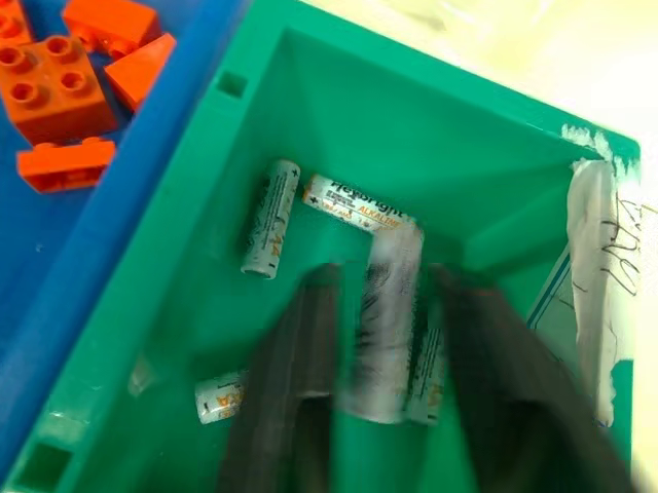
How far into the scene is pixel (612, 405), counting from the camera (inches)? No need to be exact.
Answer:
4 inches
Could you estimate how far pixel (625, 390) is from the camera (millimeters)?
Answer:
92 millimeters
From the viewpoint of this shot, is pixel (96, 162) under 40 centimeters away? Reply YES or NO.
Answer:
YES
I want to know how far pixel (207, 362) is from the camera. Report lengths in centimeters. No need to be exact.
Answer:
15 centimeters
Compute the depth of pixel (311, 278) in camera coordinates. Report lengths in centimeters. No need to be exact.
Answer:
8 centimeters
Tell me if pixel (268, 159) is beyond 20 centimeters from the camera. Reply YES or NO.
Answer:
NO
